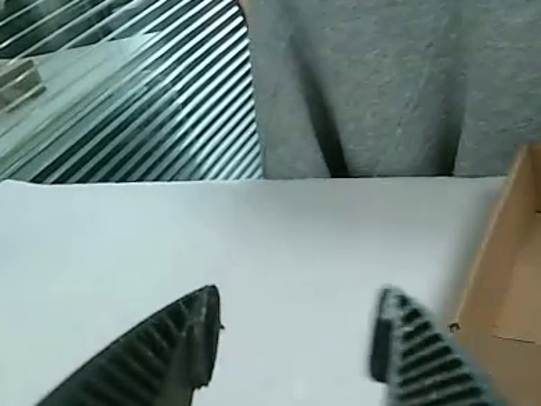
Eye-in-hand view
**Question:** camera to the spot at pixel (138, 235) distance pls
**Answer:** roughly 59.5 cm

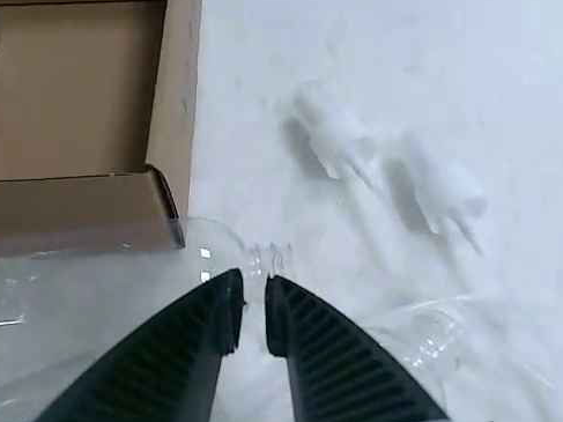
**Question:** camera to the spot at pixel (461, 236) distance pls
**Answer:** roughly 21.9 cm

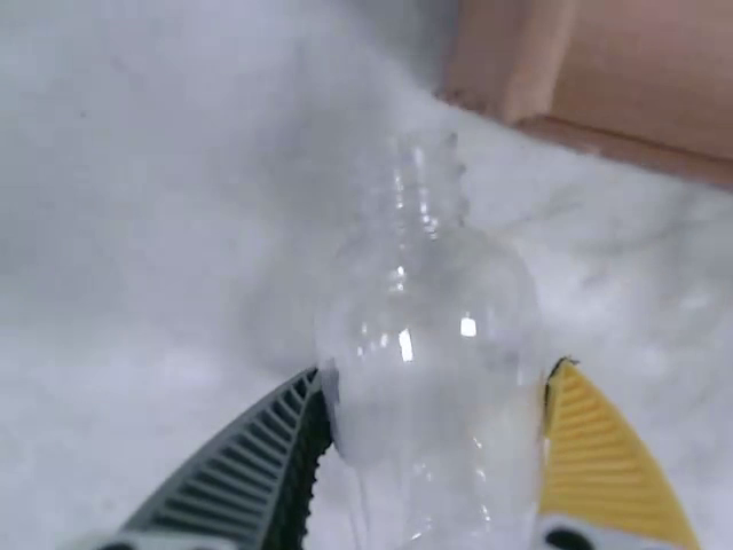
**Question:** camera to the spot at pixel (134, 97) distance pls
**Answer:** roughly 10.8 cm

